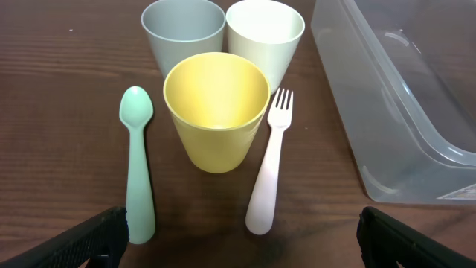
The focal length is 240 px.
What translation, sideways and vertical only, points the jaws at the yellow cup seen at (217, 91)? No need to be exact.
I'd say 0.02m to the left and 0.01m up.
Want to know: the white cup seen at (266, 25) or the pale fork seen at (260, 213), nearer the gripper tips?
The pale fork sits closer.
Is the mint-green spoon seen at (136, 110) still farther away than 0.3m along the line the tool tip is pointing? (yes/no)
No.
How far in the gripper's pointing direction does the yellow cup seen at (217, 91) lie beyond the fingertips? No need to be exact.
0.14m from the fingertips.
